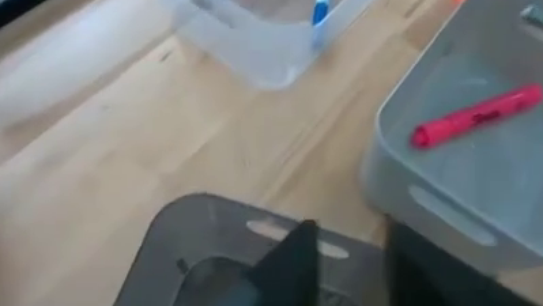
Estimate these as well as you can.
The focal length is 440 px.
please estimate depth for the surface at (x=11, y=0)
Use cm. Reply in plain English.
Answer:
Close to 36.3 cm.
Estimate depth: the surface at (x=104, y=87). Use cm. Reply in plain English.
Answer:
The camera is 34.7 cm from the surface at (x=104, y=87).
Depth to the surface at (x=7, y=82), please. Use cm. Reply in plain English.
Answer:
34.4 cm, roughly.
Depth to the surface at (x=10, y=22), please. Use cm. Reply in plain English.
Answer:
Somewhere near 36.8 cm.
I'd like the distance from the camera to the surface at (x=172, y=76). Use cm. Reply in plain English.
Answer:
Roughly 35.6 cm from the viewpoint.
